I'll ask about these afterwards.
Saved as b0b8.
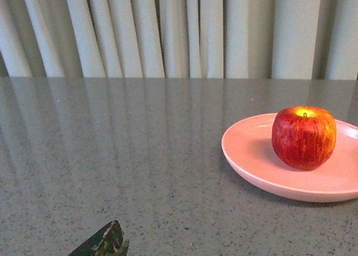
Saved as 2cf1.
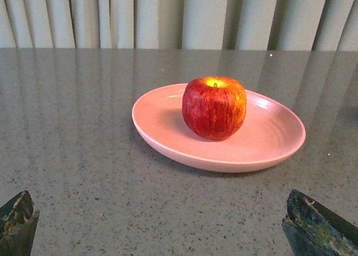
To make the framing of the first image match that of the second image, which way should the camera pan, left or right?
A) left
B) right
B
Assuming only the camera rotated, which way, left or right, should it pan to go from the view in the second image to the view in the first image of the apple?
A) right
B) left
B
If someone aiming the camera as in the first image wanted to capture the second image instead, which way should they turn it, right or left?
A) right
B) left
A
